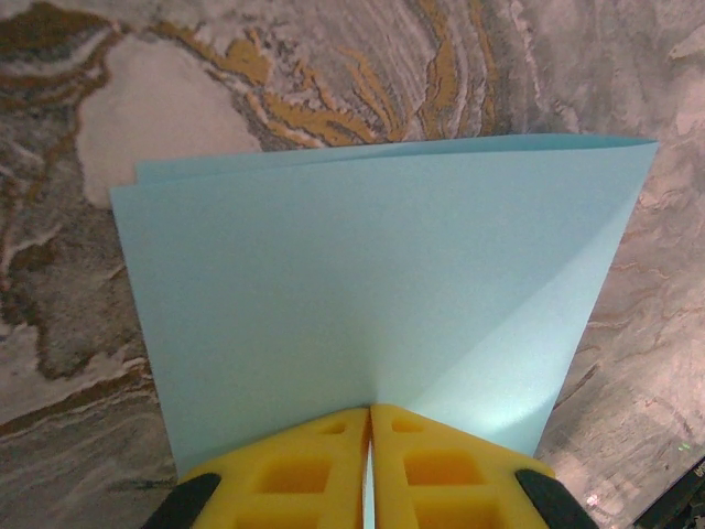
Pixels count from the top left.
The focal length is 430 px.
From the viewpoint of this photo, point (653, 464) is 26.6 centimeters away.
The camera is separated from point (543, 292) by 10.5 centimeters.
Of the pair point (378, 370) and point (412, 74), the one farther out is point (378, 370).
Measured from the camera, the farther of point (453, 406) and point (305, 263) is point (453, 406).
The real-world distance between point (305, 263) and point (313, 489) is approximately 3.8 centimeters.
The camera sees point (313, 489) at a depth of 7.1 centimeters.
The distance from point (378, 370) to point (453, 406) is 3.2 centimeters.
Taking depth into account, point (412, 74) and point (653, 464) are 30.9 centimeters apart.
